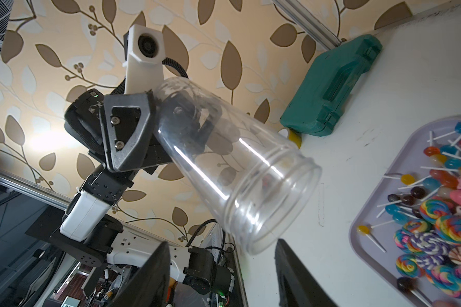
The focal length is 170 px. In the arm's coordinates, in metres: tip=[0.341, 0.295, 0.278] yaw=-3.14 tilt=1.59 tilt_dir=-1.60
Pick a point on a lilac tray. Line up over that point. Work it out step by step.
Lilac tray: pixel (411, 159)
Where the gripper would land: below the picture
Gap right in the picture: about 0.125 m
Gap up in the picture: about 0.165 m
Picture right, in the arm's axes = (cos(yaw), sin(yaw)) = (cos(-3.14), sin(-3.14)) = (-1.000, -0.002)
Picture up, in the arm's axes = (-sin(yaw), cos(yaw)) = (0.002, -1.000)
Move = gap right * picture right + gap up * picture up = 0.125 * (-1.000, -0.002) + 0.165 * (0.002, -1.000) = (-0.125, -0.165) m
Goal = tip + move = (0.341, 0.295) + (-0.125, -0.165) = (0.216, 0.130) m
Distance to move = sqrt((-0.125)^2 + (-0.165)^2) = 0.207 m
Lined up before the move (within 0.02 m)? 0.207 >= 0.02, so no
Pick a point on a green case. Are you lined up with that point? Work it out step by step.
Green case: pixel (313, 112)
Where the gripper would land: below the picture
Gap right in the picture: about 0.116 m
Gap up in the picture: about 0.373 m
Picture right, in the arm's axes = (cos(yaw), sin(yaw)) = (cos(-3.14), sin(-3.14)) = (-1.000, -0.002)
Picture up, in the arm's axes = (-sin(yaw), cos(yaw)) = (0.002, -1.000)
Move = gap right * picture right + gap up * picture up = 0.116 * (-1.000, -0.002) + 0.373 * (0.002, -1.000) = (-0.115, -0.373) m
Goal = tip + move = (0.341, 0.295) + (-0.115, -0.373) = (0.226, -0.078) m
Distance to move = sqrt((-0.115)^2 + (-0.373)^2) = 0.390 m
Lined up (within 0.02 m)? 0.390 >= 0.02, so no
